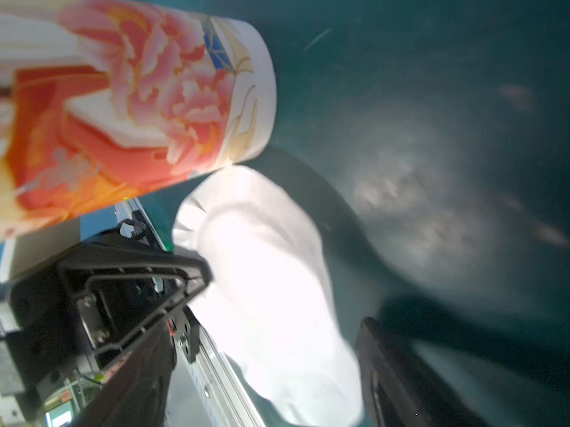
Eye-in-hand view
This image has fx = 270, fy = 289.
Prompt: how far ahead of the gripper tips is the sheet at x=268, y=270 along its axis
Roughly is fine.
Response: The sheet at x=268, y=270: 4 cm.

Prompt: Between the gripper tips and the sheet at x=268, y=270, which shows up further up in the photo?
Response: The sheet at x=268, y=270 is further up in the photo.

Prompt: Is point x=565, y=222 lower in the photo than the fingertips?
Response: No.

